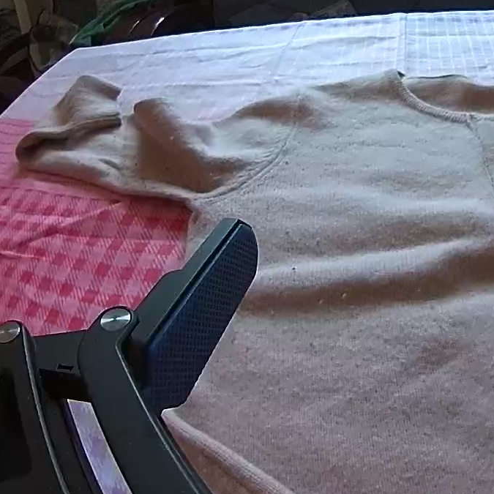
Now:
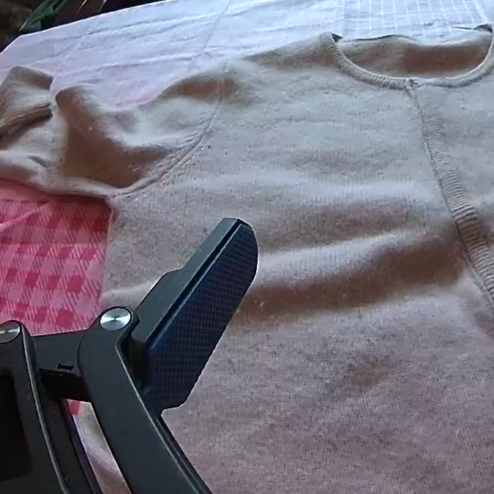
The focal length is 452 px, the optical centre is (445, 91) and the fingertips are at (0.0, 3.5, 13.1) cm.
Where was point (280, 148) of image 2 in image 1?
[355, 167]
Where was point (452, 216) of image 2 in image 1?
out of view
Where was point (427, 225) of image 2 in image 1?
[491, 234]
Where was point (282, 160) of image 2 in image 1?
[357, 177]
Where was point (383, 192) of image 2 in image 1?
[452, 207]
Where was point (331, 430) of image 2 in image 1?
[406, 402]
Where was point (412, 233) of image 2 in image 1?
[478, 240]
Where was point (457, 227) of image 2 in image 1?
out of view
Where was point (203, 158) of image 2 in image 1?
[281, 172]
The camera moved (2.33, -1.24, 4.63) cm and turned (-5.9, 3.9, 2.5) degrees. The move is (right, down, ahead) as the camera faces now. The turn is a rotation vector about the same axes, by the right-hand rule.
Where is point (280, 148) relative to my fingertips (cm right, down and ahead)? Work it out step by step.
Same point in image 1: (355, 167)
Lens distortion: too large to triangulate
Estimated depth ≈ 30.2 cm
Right of the camera ≈ -11.6 cm
Down from the camera ≈ 4.0 cm
From the fingertips = (right, down, depth) - fingertips = (-11.6, 4.0, 30.2) - (0.0, 3.5, 13.1) = (-11.6, 0.5, 17.1) cm
Would the fingertips close on that exact spot? no
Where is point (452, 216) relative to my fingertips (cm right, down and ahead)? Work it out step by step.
Same point in image 1: out of view, so can't triangulate
Estimated depth ≈ 24.5 cm
Right of the camera = (x - centre x) · depth / focal length = (452 - 445) · 24.5 / 452 = 0.4 cm
Down from the camera = (y - centre y) · depth / focal length = (216 - 91) · 24.5 / 452 = 6.8 cm
From the fingertips = (right, down, depth) - fingertips = (0.4, 6.8, 24.5) - (0.0, 3.5, 13.1) = (0.4, 3.3, 11.4) cm
Would the fingertips close on that exact spot? no
